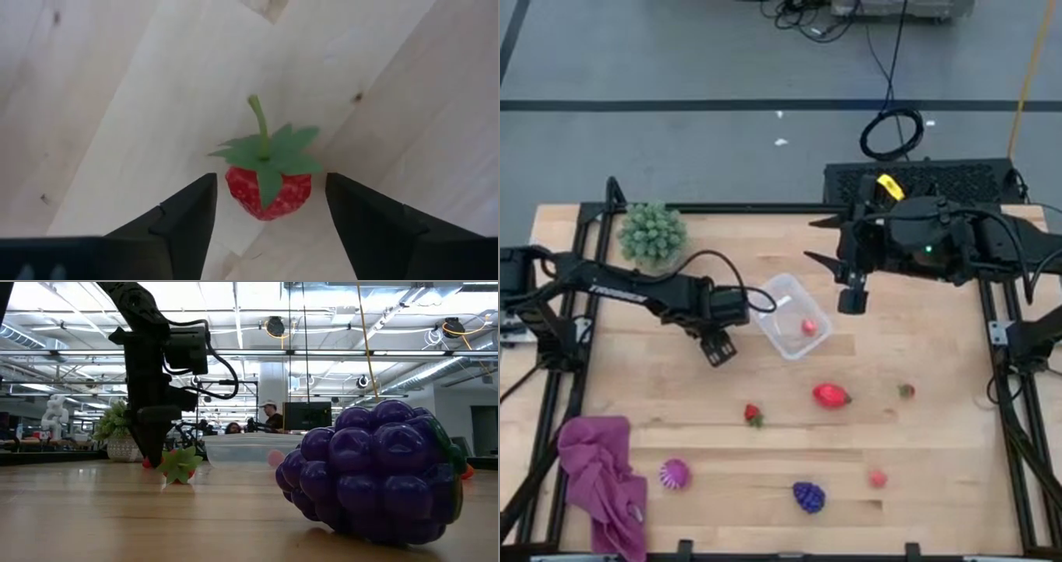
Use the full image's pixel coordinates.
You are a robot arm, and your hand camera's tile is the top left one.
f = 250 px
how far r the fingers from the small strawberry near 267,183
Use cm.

1 cm

